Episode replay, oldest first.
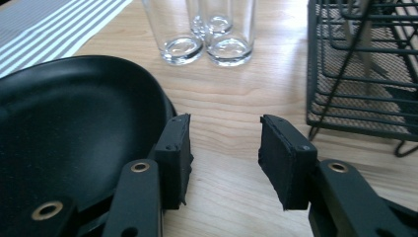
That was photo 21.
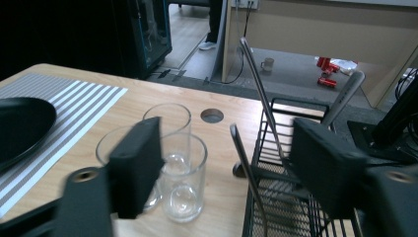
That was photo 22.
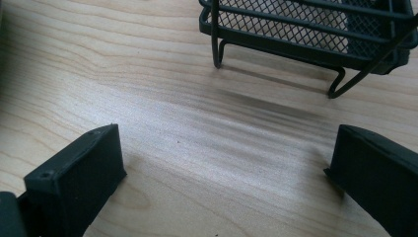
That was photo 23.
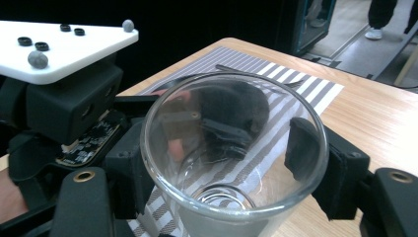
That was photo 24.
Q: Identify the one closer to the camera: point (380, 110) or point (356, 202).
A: Point (356, 202) is nearer.
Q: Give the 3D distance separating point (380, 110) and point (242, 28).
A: I get 1.280 m.
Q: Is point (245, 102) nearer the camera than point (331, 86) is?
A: yep
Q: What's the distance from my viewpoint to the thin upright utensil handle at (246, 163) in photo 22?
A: Around 0.155 m.
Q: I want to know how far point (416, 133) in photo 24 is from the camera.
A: It's roughly 0.291 m from the lens.
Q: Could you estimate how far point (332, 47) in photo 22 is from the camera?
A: It's about 1.425 m away.
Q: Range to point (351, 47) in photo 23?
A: 0.092 m or so.
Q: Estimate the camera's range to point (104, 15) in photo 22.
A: Roughly 1.284 m from the viewpoint.
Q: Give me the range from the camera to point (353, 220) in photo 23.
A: Maybe 0.086 m.
